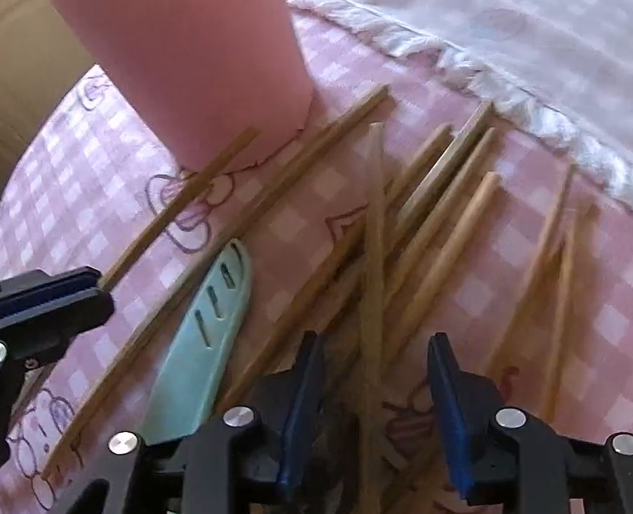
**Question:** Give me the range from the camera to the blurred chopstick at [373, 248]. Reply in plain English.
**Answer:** The blurred chopstick at [373, 248] sits 5.5 inches from the camera.

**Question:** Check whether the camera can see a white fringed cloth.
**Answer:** Yes

